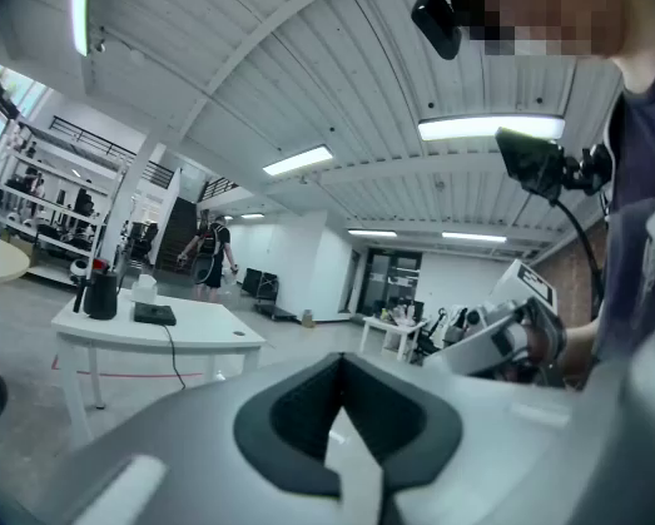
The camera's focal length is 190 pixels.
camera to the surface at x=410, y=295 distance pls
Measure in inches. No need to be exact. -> 201 inches.
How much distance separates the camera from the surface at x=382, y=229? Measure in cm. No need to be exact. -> 390 centimeters.
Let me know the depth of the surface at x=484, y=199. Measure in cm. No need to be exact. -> 238 centimeters.
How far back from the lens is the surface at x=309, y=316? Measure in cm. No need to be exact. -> 425 centimeters.
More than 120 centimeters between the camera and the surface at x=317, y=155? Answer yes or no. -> Yes.
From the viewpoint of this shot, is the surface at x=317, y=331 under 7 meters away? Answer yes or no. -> Yes.
